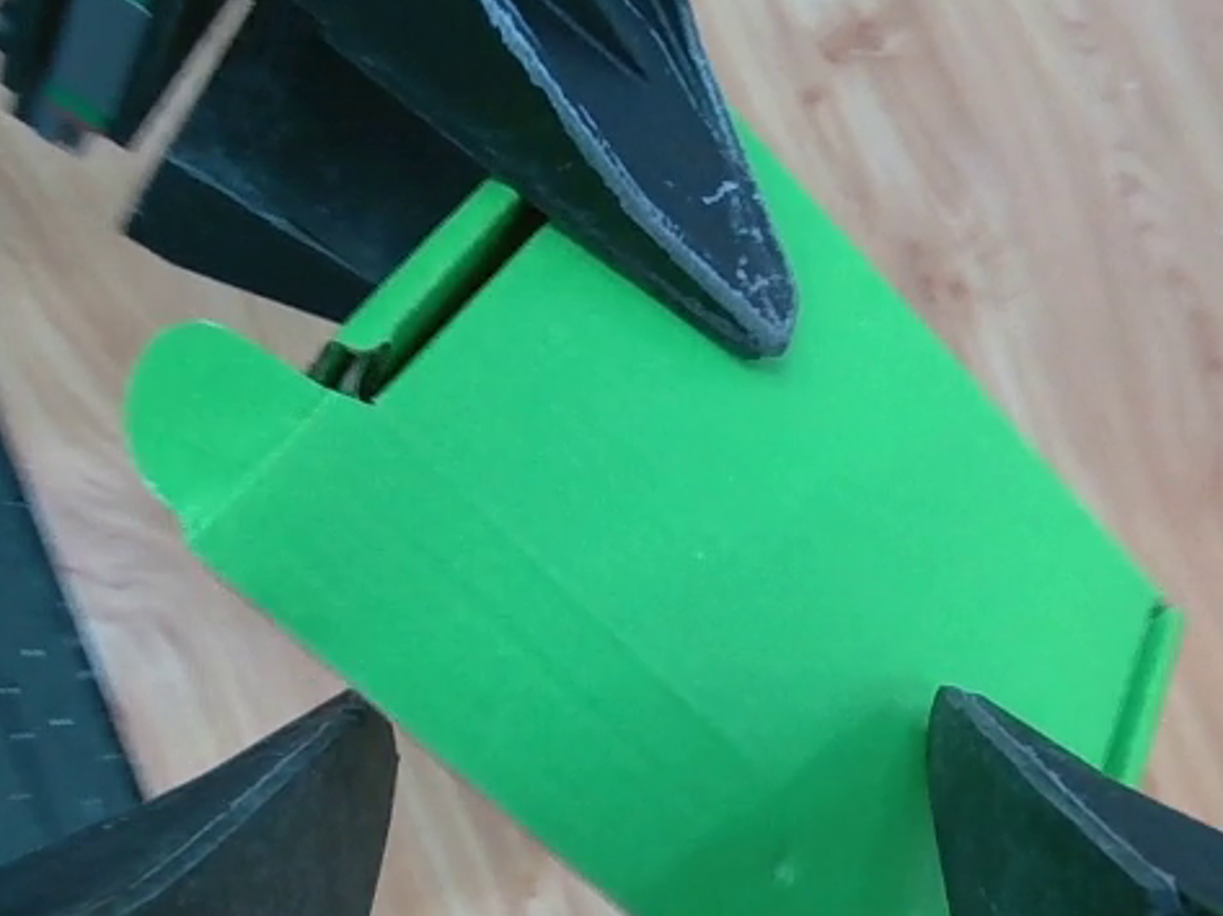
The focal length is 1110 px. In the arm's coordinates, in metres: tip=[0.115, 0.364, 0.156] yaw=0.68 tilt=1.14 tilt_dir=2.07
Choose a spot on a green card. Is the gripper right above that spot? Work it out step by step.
Green card: at (655, 557)
Spot straight below the gripper: (611, 725)
Error right in the image ≈ -0.002 m
Error up in the image ≈ 0.018 m
Image right, in the arm's axes = (cos(yaw), sin(yaw)) = (cos(0.68), sin(0.68)) = (0.778, 0.629)
Image up, in the arm's axes = (-sin(yaw), cos(yaw)) = (-0.629, 0.778)
Move = error right × image right + error up × image up = -0.002 × (0.778, 0.629) + 0.018 × (-0.629, 0.778) = (-0.013, 0.013) m
Goal = tip + move = (0.115, 0.364) + (-0.013, 0.013) = (0.102, 0.377) m
Length of the move = √((-0.013)² + 0.013²) = 0.018 m
Lined up (within 0.02 m)? 0.018 < 0.02, so yes
